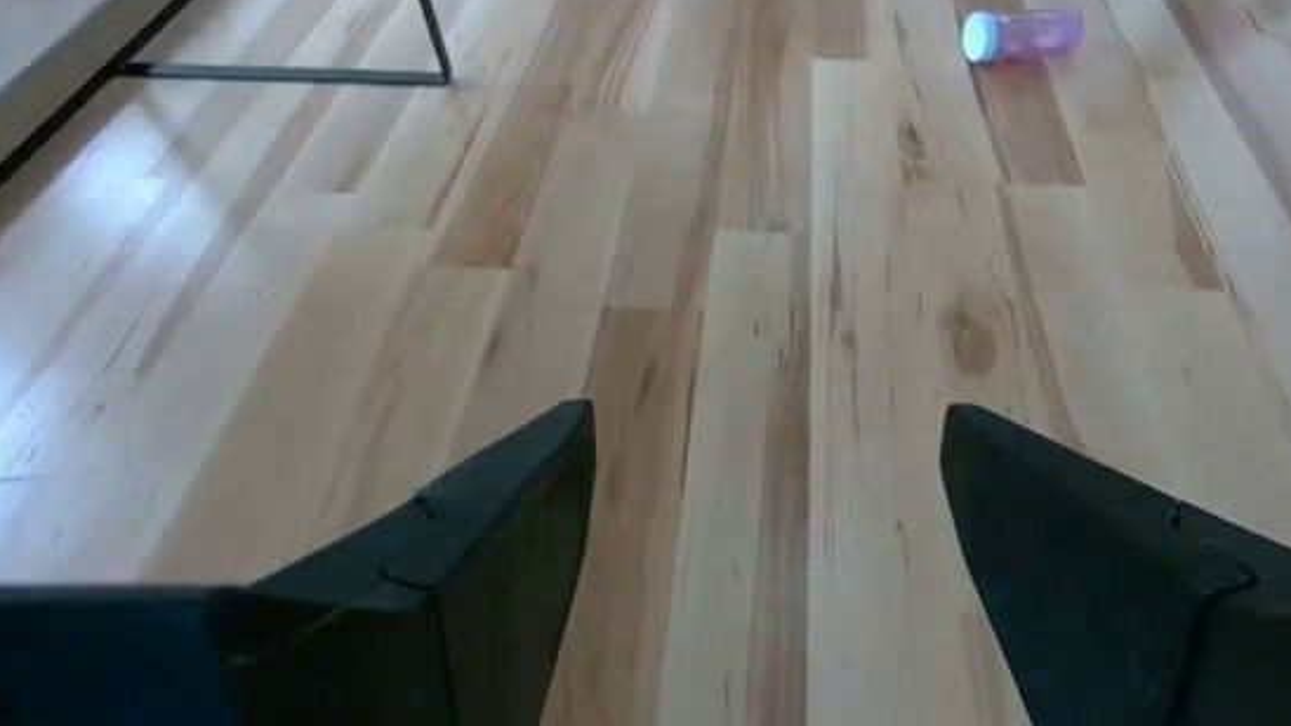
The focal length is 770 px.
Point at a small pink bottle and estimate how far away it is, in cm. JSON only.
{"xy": [1030, 34], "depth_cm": 42.6}
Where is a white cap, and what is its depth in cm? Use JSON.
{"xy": [978, 34], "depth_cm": 42.1}
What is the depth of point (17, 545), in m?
0.259
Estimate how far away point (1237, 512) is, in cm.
25.9
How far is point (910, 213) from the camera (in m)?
0.355
